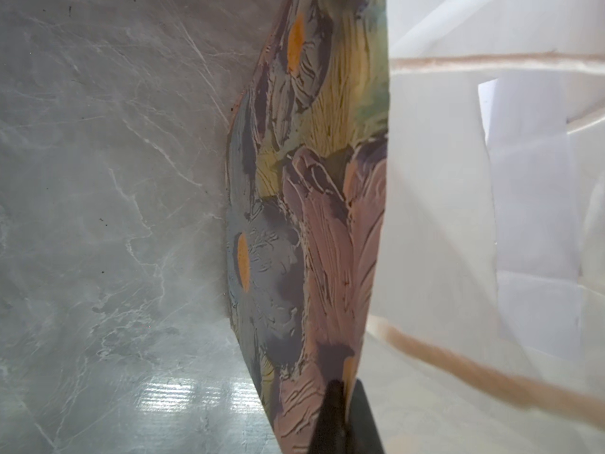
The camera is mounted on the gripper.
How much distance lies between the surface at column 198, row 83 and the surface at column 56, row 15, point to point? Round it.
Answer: Approx. 12 centimetres
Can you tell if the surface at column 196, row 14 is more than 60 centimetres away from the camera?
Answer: No
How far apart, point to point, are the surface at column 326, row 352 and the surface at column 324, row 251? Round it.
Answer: Approx. 3 centimetres
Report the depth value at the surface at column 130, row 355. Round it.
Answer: Approx. 32 centimetres
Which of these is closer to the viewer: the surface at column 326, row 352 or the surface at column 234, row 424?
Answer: The surface at column 326, row 352
